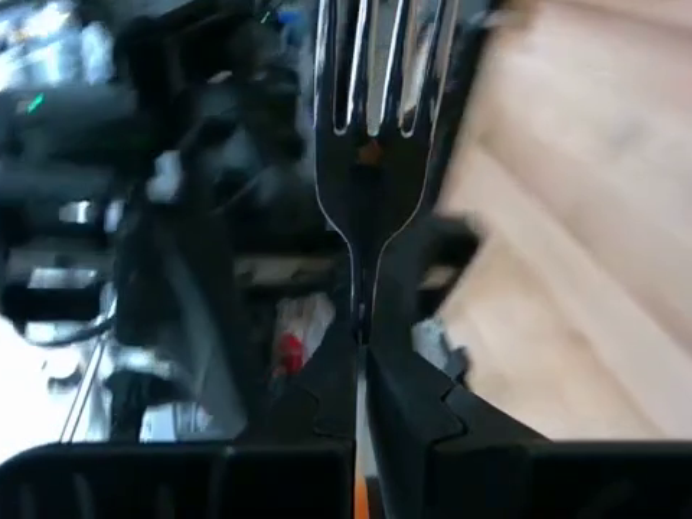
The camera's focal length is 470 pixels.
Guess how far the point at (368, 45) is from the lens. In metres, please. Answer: 0.095 m
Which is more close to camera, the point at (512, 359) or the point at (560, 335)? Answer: the point at (560, 335)
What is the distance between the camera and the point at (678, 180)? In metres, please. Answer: 0.260 m
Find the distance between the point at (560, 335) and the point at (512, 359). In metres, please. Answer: 0.066 m
